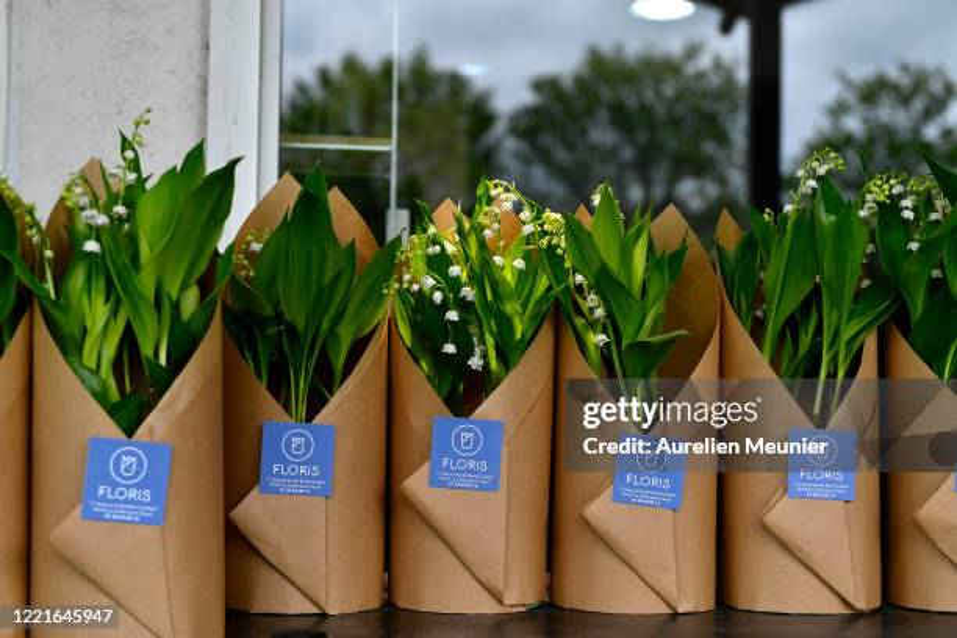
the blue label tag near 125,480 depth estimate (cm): 96.7
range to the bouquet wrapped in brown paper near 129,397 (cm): 98.7
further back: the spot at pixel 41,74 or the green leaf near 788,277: spot at pixel 41,74
